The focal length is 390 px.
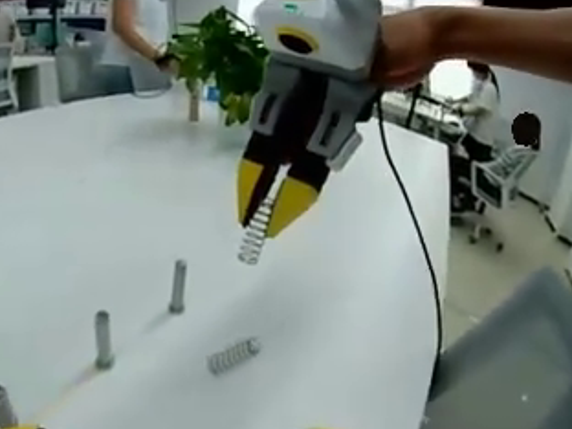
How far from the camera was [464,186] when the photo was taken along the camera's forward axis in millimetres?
3128

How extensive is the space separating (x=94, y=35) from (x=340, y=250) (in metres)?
5.55

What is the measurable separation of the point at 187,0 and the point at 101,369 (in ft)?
21.99

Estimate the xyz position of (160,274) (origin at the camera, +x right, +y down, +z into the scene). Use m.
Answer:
(-0.142, 0.067, 0.419)

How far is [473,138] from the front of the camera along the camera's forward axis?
3160 mm

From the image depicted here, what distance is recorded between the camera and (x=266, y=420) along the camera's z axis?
0.28 metres

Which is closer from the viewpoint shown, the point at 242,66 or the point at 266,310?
the point at 266,310

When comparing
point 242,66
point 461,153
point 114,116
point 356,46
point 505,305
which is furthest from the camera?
point 461,153

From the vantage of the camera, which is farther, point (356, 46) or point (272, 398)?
point (272, 398)

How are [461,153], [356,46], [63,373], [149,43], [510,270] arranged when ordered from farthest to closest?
[461,153]
[510,270]
[149,43]
[63,373]
[356,46]

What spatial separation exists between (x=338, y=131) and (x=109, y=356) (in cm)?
25.1

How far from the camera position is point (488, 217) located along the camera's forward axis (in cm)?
366.1

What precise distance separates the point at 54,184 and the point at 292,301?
0.44 metres

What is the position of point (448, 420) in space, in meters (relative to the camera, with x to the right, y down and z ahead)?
(0.184, 0.201, 0.341)

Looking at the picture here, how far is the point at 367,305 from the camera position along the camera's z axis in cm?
46.1

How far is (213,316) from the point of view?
37.8 centimetres

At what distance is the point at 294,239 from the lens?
56.5cm

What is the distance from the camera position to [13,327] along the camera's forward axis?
284 mm

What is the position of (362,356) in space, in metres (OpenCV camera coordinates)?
(0.084, 0.141, 0.377)

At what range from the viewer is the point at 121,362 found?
0.29 meters

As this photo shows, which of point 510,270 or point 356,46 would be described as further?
point 510,270

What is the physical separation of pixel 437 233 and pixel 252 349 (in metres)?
0.52

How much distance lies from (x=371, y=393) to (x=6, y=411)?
0.31 m
